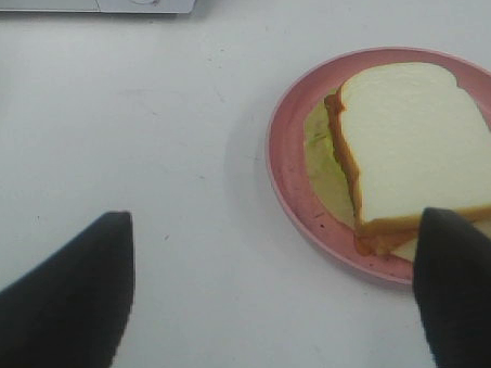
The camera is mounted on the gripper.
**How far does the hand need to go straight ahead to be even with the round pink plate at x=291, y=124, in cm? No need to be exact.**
Something like 30 centimetres.

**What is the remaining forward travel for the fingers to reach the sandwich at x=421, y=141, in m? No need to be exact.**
About 0.24 metres, forward only.

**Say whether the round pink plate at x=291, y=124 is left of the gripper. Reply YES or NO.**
NO

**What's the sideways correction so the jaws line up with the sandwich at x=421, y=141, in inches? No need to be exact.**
4 inches to the right or so.

